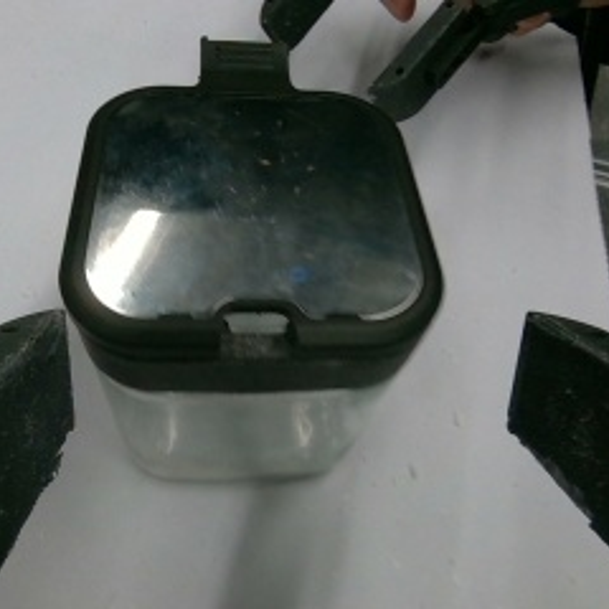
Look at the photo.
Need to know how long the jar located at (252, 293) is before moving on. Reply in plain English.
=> The longest measurement of the jar located at (252, 293) is around 0.114 m.
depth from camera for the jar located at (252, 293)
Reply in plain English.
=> Looking through the camera, the jar located at (252, 293) is about 0.099 m away.
